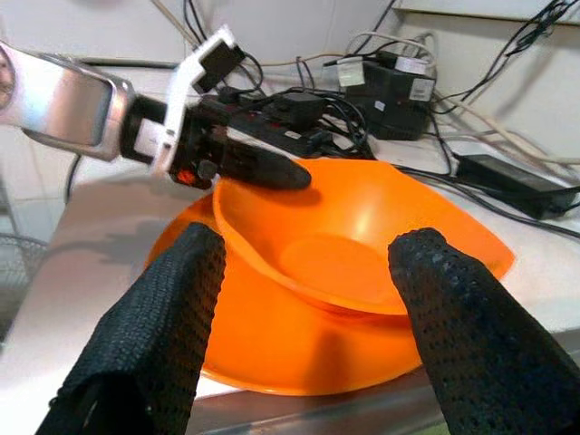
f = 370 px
The z-distance from the camera to the spot at pixel <233, 415> is 17.2 centimetres.
The spot at pixel <425, 29> lies at roughly 71.4 centimetres from the camera.
The spot at pixel <121, 246> sits 28.0 centimetres from the camera.
The spot at pixel <348, 362> and the spot at pixel <292, 116> differ in depth, and the closer of them is the spot at pixel <348, 362>.
Between the spot at pixel <556, 143> and the spot at pixel <449, 28>, the greater distance from the camera belongs to the spot at pixel <449, 28>.
The actual distance between the spot at pixel <556, 143> and the spot at pixel <449, 28> is close to 31.0 centimetres.
